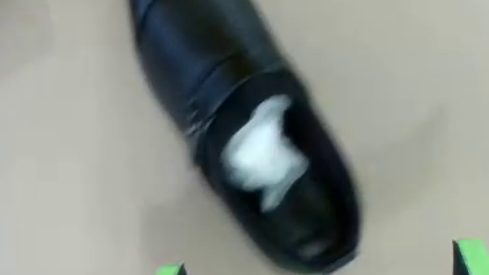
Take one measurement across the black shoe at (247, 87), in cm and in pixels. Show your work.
Actual span ≈ 7.5 cm
Edges: (180, 126), (287, 65)
Apparent span = sqrt((287 - 180)^2 + (126 - 65)^2) = 123 px
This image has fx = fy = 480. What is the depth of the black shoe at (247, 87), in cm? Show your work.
Depth = focal length * actual span / apparent span = 480 * 7.5 / 123 = 29.3 cm
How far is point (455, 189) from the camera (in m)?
0.386
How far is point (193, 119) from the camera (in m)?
0.273
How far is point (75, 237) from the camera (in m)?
0.319
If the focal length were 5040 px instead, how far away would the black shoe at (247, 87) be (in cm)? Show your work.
Depth = focal length * actual span / apparent span = 5040 * 7.5 / 123 = 307.3 cm
